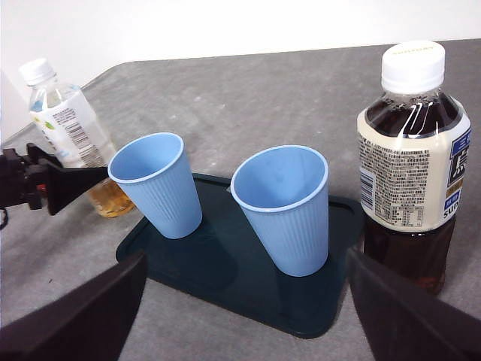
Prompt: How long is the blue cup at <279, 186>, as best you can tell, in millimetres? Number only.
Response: 119

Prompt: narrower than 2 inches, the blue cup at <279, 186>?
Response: no

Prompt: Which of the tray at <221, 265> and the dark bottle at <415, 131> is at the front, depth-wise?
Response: dark bottle

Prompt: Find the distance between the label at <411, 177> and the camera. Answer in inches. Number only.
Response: 8

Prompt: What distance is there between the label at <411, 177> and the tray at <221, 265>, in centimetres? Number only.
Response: 23

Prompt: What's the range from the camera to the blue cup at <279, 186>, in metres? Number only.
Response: 0.33

